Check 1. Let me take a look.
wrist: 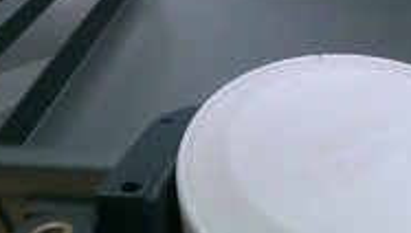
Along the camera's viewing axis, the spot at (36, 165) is 0.205 metres out.
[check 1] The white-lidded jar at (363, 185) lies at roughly 0.068 metres from the camera.
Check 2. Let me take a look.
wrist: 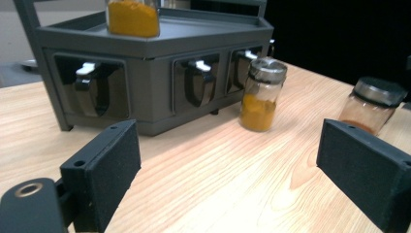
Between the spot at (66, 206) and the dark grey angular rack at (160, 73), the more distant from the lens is the dark grey angular rack at (160, 73).
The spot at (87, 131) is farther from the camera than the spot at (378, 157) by 0.253 metres.
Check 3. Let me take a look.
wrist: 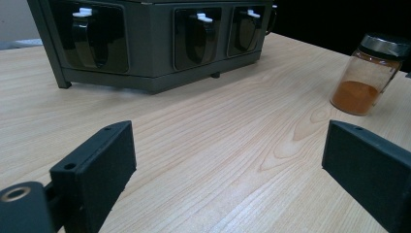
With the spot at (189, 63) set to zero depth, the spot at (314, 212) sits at -0.142 metres.
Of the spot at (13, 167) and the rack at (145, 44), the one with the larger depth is the rack at (145, 44).
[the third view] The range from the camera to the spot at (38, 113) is 0.259 metres.
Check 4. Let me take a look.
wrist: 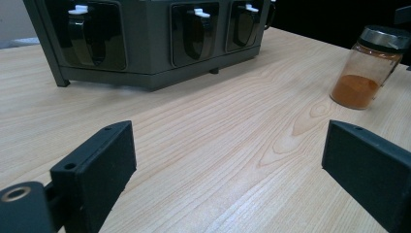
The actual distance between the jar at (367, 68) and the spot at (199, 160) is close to 0.256 metres.
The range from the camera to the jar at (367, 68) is 0.278 metres.
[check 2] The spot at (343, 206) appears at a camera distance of 0.240 metres.
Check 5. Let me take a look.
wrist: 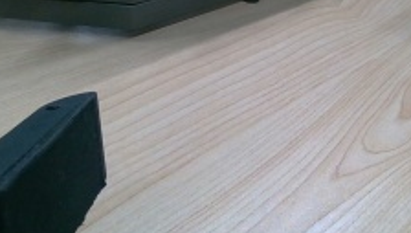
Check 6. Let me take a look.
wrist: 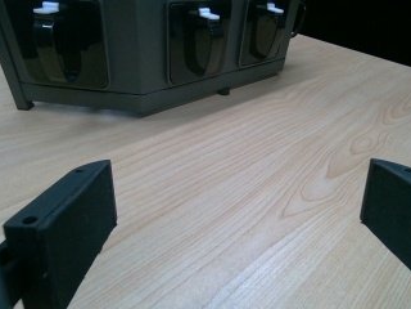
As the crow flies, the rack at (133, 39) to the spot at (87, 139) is 0.107 metres.
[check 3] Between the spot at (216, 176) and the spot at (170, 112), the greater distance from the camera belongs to the spot at (170, 112).
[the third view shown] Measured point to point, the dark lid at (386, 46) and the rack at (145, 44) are 0.299 metres apart.
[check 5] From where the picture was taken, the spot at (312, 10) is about 0.366 metres away.
